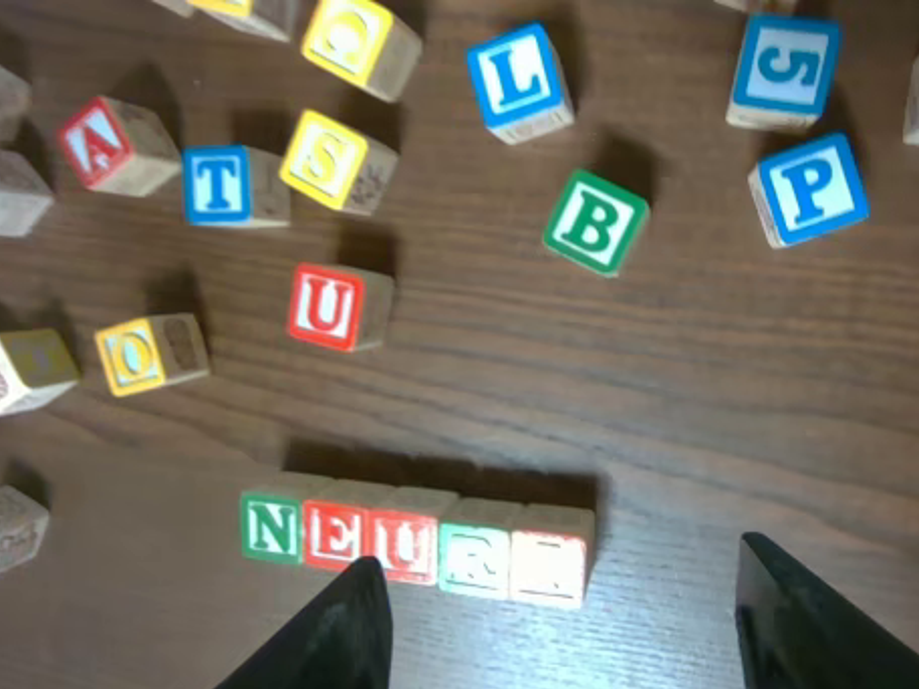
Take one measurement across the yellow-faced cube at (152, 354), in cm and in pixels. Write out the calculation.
Physical size ≈ 3.0 cm
Opposite edges: (144, 319), (160, 386)
Size in pixels = √((160 − 144)² + (386 − 319)²) = 69 px
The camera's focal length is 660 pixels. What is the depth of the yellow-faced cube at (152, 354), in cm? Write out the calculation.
Distance = focal length × physical size ÷ size in pixels = 660 × 3.0 ÷ 69 = 28.7 cm
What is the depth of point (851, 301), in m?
0.25
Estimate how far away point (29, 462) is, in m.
0.34
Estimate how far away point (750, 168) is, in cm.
25.1
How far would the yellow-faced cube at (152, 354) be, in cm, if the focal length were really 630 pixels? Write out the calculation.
Distance = focal length × physical size ÷ size in pixels = 630 × 3.0 ÷ 69 = 27.4 cm
